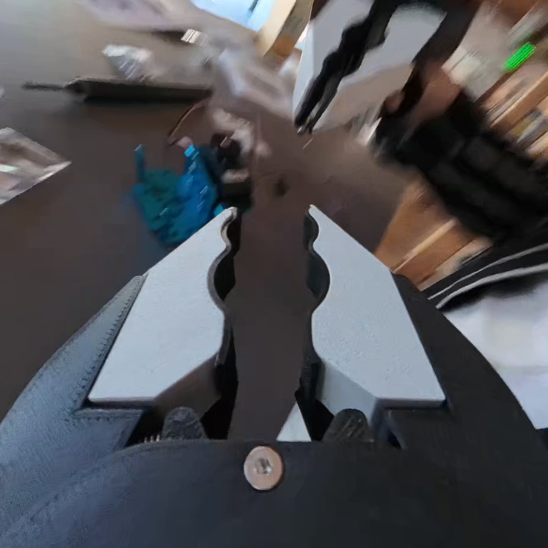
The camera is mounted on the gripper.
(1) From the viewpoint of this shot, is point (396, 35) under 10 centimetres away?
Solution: No.
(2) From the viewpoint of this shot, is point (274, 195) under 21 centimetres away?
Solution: No.
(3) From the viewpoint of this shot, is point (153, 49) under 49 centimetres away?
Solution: Yes.
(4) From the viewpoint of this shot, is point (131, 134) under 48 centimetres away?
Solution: Yes.
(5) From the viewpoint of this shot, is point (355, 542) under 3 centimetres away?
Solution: No.
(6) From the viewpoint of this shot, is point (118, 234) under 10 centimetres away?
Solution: No.
